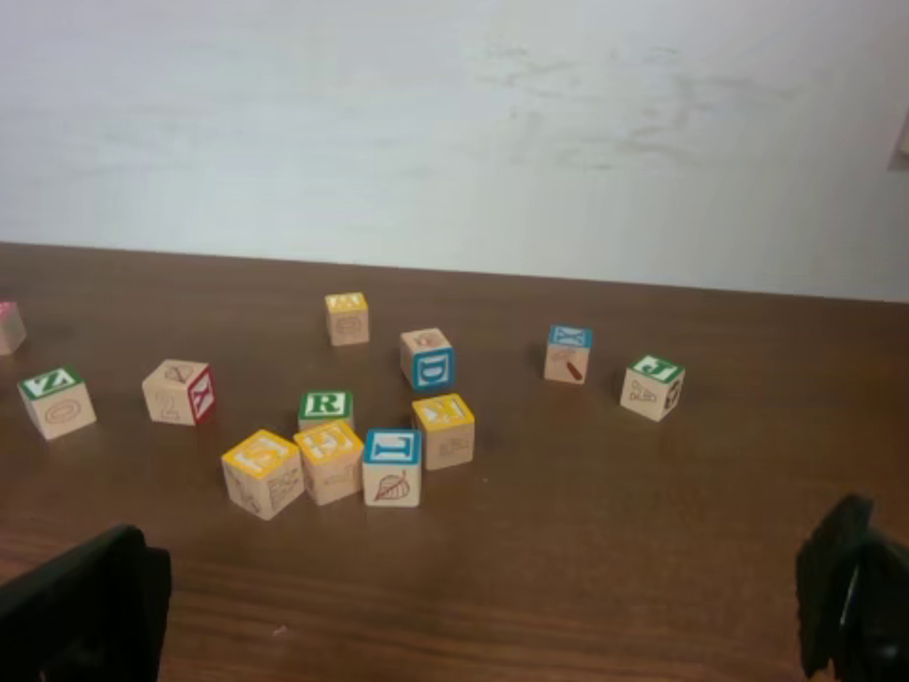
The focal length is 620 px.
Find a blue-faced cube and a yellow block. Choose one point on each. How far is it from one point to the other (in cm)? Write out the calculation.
Blue-faced cube: pixel (393, 445), depth ≈ 34.0 cm
Yellow block: pixel (445, 413), depth ≈ 36.9 cm
Gap in the image plane ≈ 3.1 cm
Depth gap = 36.9 - 34.0 = 2.9 cm
Distance = √(gap in the image plane² + depth gap²) = √(3.1² + 2.9²) = 4.2 cm
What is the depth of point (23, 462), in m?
0.366
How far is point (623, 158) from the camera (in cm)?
57.3
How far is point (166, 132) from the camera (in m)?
0.598
